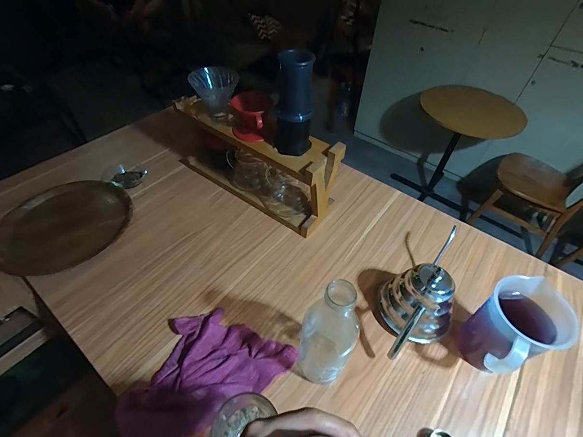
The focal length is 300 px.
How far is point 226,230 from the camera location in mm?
770

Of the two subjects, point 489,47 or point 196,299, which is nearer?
point 196,299

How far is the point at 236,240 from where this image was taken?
74.7cm

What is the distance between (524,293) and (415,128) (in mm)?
2252

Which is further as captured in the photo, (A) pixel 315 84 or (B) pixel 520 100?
(B) pixel 520 100

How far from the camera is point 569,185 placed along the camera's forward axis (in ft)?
6.247

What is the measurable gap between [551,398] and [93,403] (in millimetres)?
1171

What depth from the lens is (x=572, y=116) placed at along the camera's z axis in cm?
184.3

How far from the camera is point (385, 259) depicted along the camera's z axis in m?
0.727

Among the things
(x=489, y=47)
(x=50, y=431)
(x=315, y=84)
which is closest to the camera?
(x=50, y=431)

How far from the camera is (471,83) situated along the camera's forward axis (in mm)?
2057

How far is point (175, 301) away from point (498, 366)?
1.953 ft

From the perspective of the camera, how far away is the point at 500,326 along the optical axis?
1.563ft

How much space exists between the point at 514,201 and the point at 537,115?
708 mm

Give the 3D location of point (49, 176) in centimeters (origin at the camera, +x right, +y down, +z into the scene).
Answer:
(-66.3, -11.6, 82.2)

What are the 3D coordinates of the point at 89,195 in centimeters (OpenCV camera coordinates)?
(-54.0, -6.2, 80.2)

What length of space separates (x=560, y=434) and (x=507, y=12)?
7.025 ft

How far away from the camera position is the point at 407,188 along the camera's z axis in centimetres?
243.9

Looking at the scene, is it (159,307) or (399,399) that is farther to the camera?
(159,307)

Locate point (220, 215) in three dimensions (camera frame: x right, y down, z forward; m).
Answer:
(-0.189, -0.008, 0.805)

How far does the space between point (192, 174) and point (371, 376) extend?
710mm

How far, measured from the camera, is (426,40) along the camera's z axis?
2.081 m

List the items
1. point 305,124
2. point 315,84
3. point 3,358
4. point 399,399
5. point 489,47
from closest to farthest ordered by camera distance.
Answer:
1. point 399,399
2. point 305,124
3. point 3,358
4. point 315,84
5. point 489,47
